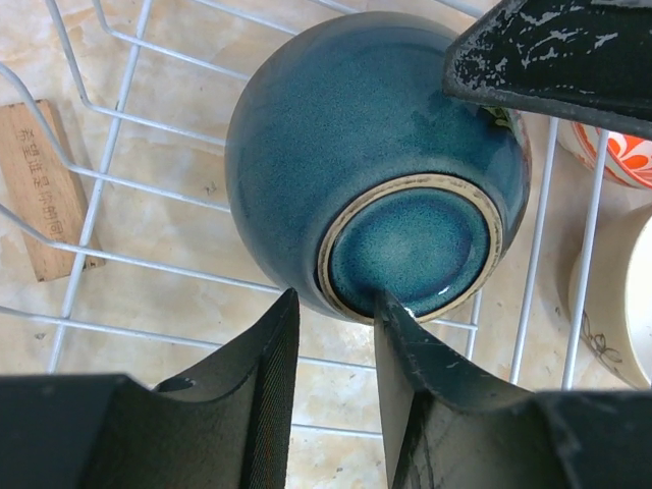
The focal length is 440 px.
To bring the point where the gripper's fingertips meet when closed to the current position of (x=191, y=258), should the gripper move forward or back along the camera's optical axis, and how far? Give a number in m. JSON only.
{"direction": "forward", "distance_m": 0.067}

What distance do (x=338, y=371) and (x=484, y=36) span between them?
18.0 cm

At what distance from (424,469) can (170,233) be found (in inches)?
6.94

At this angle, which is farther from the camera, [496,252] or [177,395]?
[496,252]

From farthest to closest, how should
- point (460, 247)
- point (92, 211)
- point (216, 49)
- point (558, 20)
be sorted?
point (216, 49), point (92, 211), point (460, 247), point (558, 20)

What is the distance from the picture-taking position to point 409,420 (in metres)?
0.080

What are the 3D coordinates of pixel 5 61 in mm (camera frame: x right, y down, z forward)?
(-143, -81, 197)

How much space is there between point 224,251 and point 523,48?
0.162 metres

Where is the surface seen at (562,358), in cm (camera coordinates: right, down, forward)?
(15.1, 7.3, 27.6)

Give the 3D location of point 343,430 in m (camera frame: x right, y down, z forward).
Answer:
(0.010, 0.099, 0.233)

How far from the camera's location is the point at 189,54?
220mm

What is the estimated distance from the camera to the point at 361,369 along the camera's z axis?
0.780 ft

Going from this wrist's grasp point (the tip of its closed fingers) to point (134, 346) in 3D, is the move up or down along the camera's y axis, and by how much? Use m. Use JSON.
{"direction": "down", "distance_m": 0.029}

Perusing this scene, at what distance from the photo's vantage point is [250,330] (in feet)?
0.350

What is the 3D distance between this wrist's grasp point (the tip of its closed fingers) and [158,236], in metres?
0.108

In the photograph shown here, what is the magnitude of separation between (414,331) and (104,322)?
0.523 feet

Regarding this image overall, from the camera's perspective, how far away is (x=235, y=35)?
0.226 metres

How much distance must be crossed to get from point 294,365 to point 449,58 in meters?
0.095

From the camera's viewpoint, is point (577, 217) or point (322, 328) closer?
point (322, 328)

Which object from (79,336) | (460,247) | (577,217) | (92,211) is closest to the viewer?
(460,247)

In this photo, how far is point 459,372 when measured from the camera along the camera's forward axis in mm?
81

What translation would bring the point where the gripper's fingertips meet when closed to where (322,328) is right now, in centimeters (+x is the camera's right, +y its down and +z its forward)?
(-0.5, 2.5, 8.4)

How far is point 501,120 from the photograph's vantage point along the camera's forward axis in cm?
13.4

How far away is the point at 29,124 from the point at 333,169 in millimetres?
143

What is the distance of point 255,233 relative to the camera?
0.489 ft

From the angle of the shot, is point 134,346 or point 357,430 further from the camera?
point 357,430

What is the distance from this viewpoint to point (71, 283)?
0.584ft
